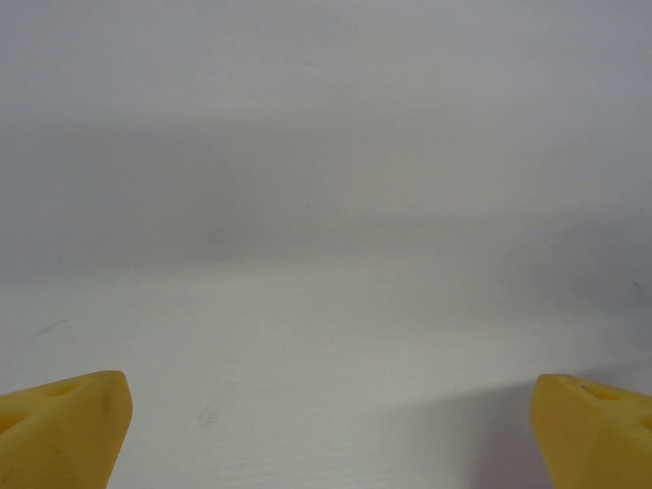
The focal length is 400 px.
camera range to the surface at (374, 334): 25.9 cm
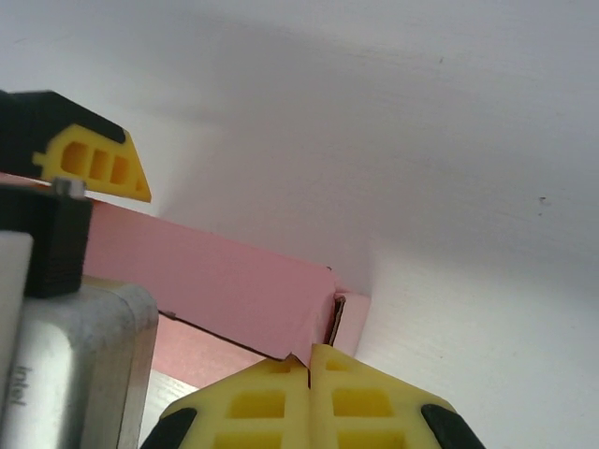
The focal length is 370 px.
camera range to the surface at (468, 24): 20.5 cm
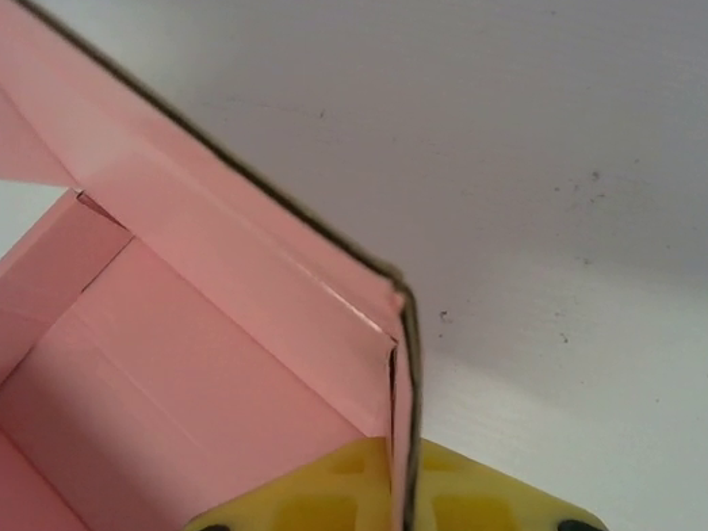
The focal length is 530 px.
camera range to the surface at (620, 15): 18.1 cm
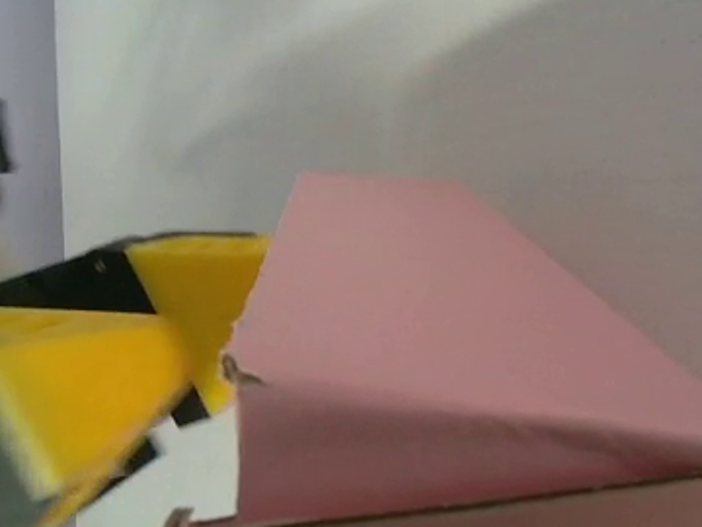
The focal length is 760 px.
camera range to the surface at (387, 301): 7.4 cm
